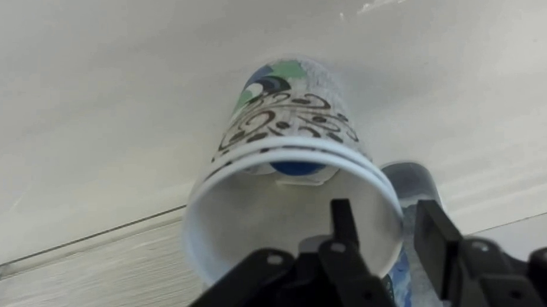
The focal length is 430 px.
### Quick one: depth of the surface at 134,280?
0.299 m.

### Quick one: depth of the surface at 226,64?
0.261 m.

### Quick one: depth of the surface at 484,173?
0.303 m.

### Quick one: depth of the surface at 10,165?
0.309 m.

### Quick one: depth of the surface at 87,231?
0.345 m.

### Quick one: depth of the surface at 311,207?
0.242 m.

